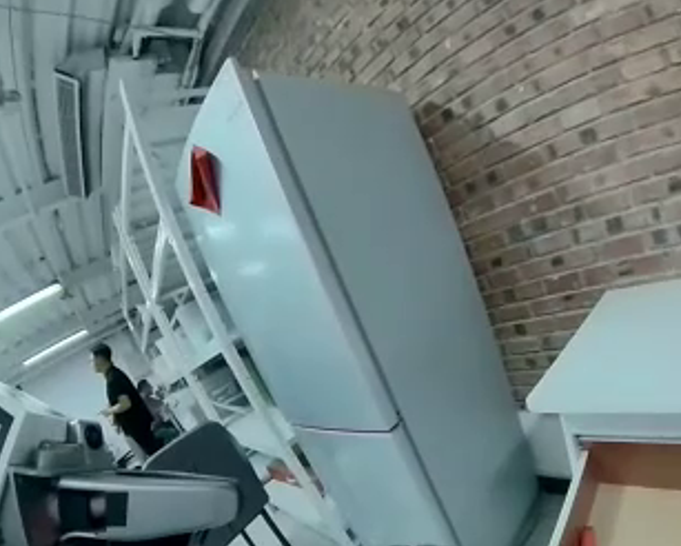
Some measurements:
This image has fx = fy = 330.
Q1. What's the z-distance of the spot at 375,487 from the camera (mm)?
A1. About 758 mm from the camera.

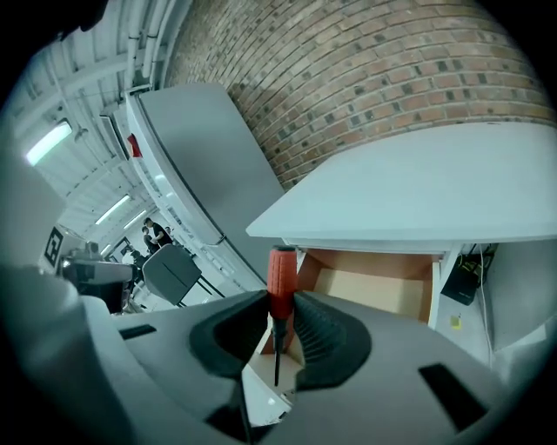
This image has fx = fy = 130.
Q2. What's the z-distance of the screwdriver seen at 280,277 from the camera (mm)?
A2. About 94 mm from the camera.

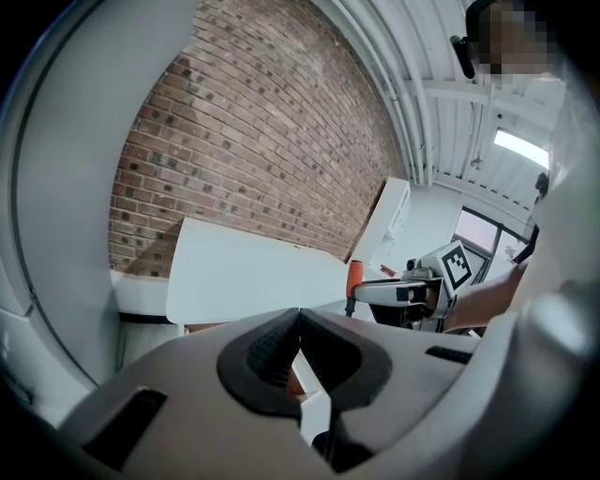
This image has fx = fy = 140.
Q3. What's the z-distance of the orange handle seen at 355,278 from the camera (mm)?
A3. About 210 mm from the camera.

